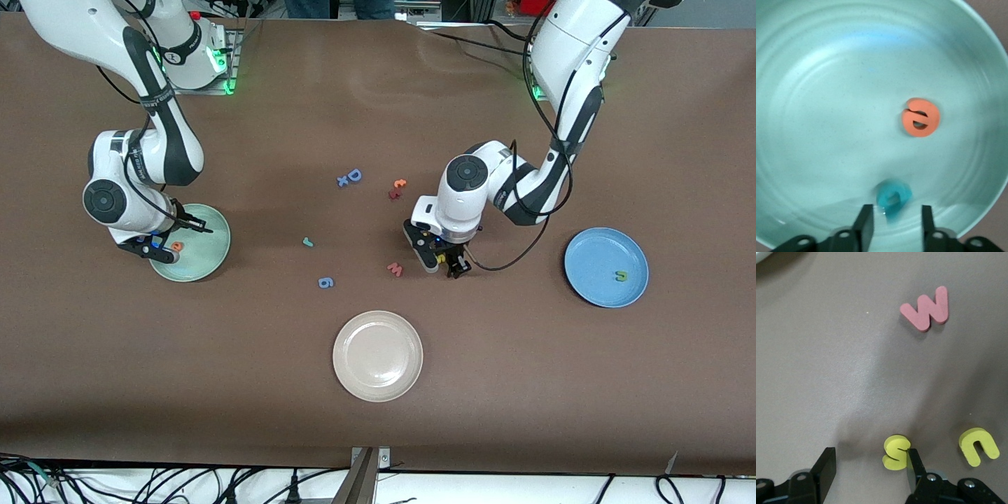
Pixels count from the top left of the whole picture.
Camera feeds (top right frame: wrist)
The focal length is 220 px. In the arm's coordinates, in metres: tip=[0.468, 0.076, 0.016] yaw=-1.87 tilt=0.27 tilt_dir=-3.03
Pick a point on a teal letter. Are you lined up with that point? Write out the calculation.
Teal letter: at (892, 199)
Where the gripper would land: (897, 211)
Gap right in the picture ~ -0.003 m
Gap up in the picture ~ 0.009 m
Picture right, in the arm's axes = (cos(yaw), sin(yaw)) = (cos(-1.87), sin(-1.87)) = (-0.295, -0.956)
Picture up, in the arm's axes = (-sin(yaw), cos(yaw)) = (0.956, -0.295)
Move = gap right * picture right + gap up * picture up = -0.003 * (-0.295, -0.956) + 0.009 * (0.956, -0.295) = (0.009, 0.000) m
Target = tip + move = (0.468, 0.076) + (0.009, 0.000) = (0.477, 0.076) m
Distance to move = sqrt(0.009**2 + 0.000**2) = 0.009 m
Lined up (within 0.02 m)? 0.009 < 0.02, so yes
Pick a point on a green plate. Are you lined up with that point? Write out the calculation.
Green plate: at (796, 85)
Where the gripper would land: (897, 211)
Gap right in the picture ~ -0.059 m
Gap up in the picture ~ 0.096 m
Picture right, in the arm's axes = (cos(yaw), sin(yaw)) = (cos(-1.87), sin(-1.87)) = (-0.295, -0.956)
Picture up, in the arm's axes = (-sin(yaw), cos(yaw)) = (0.956, -0.295)
Move = gap right * picture right + gap up * picture up = -0.059 * (-0.295, -0.956) + 0.096 * (0.956, -0.295) = (0.109, 0.028) m
Target = tip + move = (0.468, 0.076) + (0.109, 0.028) = (0.577, 0.104) m
Distance to move = sqrt(0.109**2 + 0.028**2) = 0.113 m
Lined up (within 0.02 m)? 0.113 >= 0.02, so no
